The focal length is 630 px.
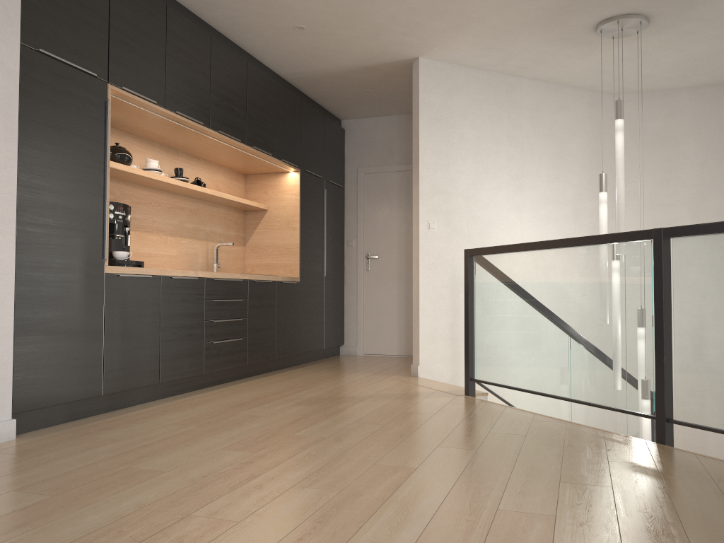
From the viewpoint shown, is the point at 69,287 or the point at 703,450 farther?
the point at 703,450

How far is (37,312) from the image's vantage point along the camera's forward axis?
3118mm

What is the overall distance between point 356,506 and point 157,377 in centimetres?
234

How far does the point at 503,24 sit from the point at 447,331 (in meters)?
2.47

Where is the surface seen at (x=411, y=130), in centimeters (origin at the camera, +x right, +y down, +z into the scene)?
(55, -157, 698)

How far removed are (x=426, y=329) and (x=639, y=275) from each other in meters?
2.40

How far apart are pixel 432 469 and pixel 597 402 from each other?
1.25 m

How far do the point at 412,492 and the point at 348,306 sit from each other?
4990mm

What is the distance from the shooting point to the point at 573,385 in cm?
343

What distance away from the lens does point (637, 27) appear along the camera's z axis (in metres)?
4.65

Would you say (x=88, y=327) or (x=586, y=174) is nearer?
(x=88, y=327)

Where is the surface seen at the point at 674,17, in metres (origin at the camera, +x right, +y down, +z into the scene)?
(2.26, -1.84, 4.54)

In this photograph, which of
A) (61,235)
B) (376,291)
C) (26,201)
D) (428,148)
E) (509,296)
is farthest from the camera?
(376,291)

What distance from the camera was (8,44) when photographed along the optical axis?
2.97m

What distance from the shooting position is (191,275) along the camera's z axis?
436 centimetres

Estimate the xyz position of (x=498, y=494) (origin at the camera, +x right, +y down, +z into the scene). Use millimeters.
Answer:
(472, 769, 2161)

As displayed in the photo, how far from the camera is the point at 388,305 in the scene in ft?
22.9

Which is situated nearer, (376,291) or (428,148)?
(428,148)

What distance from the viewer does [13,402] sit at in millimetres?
2982

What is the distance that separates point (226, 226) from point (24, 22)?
2972 millimetres

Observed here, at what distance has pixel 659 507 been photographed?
6.68ft

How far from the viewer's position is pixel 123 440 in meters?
2.94

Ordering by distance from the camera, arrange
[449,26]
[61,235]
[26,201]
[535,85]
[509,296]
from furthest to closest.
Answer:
[535,85]
[449,26]
[509,296]
[61,235]
[26,201]
